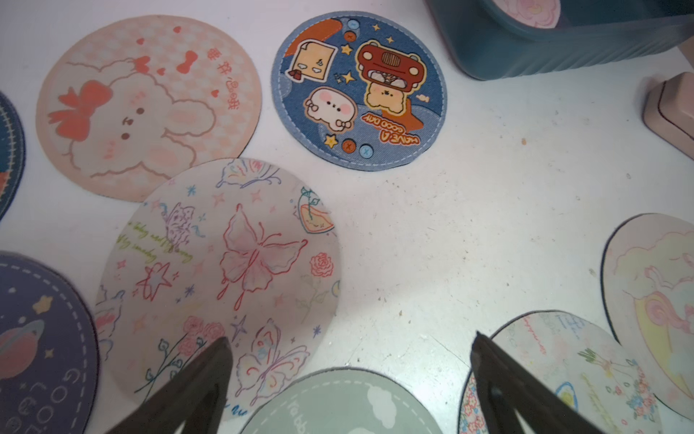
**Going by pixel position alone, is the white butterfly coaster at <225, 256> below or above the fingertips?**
The white butterfly coaster at <225, 256> appears above the fingertips in the picture.

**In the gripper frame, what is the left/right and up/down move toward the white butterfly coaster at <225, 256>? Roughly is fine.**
To center the white butterfly coaster at <225, 256> on the tool axis, the gripper moves 10 centimeters to the left and 3 centimeters down.

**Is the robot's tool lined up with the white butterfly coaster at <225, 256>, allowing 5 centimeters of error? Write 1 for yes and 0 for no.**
0

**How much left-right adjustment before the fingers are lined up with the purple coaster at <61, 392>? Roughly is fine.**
The side-to-side move that centers the gripper on the purple coaster at <61, 392> is 19 centimeters to the left.

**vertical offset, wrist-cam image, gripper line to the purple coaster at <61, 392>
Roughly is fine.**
In the gripper frame, the vertical correction needed to align with the purple coaster at <61, 392> is 8 centimeters down.

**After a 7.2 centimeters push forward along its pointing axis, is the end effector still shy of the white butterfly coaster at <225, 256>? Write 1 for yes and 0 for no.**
1

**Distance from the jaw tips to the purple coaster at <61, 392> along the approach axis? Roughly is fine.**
The gripper's remaining advance to be level with the purple coaster at <61, 392> is 3 centimeters.

